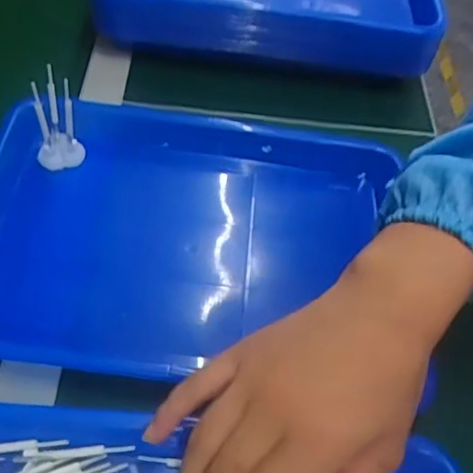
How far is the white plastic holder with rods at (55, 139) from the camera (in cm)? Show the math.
Edges: (48, 63), (74, 168)
Physical size ≈ 8.5 cm
Size in the image = √((74 - 48)² + (168 - 63)²) = 108 px
Focal length ≈ 570 px
Distance from the camera = focal length × physical size / size in the image = 570 × 8.5 / 108 = 44.9 cm
